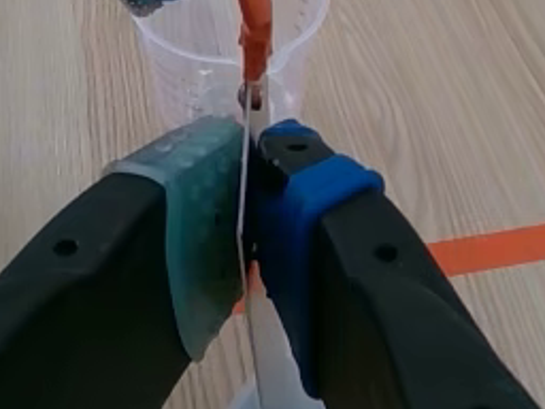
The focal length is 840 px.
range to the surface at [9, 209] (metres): 0.427
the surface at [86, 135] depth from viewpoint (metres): 0.455
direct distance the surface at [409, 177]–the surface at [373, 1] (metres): 0.141
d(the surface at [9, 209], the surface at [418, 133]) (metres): 0.218
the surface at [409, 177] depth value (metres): 0.440
